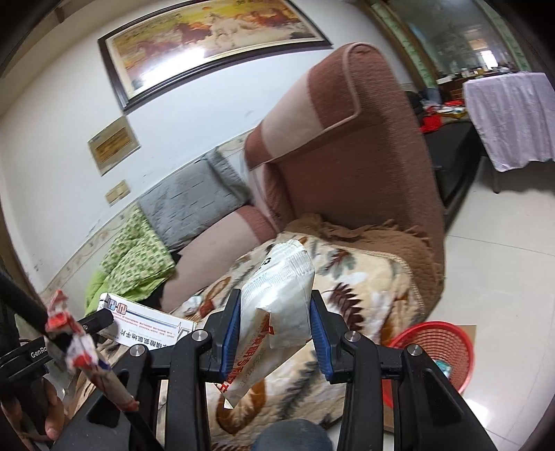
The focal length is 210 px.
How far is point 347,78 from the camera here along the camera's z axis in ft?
1.178

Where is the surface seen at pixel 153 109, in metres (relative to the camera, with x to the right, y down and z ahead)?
(-0.779, -0.847, 1.021)

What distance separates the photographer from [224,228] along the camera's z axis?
1.076m

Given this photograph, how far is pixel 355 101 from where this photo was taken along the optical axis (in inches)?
15.13

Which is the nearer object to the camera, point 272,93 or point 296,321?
point 296,321

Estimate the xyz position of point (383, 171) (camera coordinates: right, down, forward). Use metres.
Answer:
(0.288, -0.182, 0.488)

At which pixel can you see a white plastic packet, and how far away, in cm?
(281,295), 10.2 cm

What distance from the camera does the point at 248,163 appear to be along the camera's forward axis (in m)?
1.253

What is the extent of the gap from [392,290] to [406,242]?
0.136 metres

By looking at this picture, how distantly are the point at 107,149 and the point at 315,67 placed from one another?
4.197 feet

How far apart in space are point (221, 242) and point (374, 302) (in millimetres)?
796

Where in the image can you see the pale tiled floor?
[503,278]

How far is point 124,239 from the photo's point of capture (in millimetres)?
1004

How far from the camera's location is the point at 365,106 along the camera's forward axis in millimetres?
386

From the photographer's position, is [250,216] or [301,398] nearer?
[301,398]

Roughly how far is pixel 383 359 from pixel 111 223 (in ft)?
4.699

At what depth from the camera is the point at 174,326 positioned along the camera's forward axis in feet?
0.652

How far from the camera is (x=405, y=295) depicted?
0.411 metres
